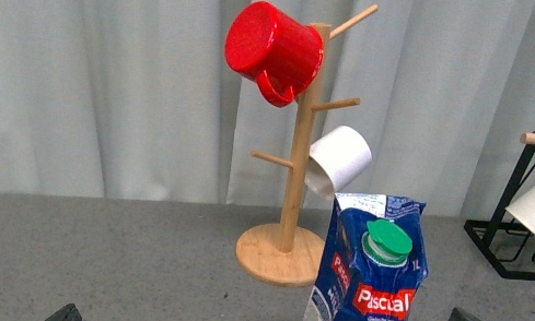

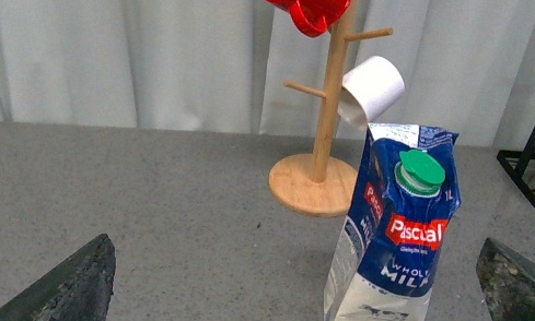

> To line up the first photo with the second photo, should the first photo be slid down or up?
up
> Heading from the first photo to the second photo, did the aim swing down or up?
down
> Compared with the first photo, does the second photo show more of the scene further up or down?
down
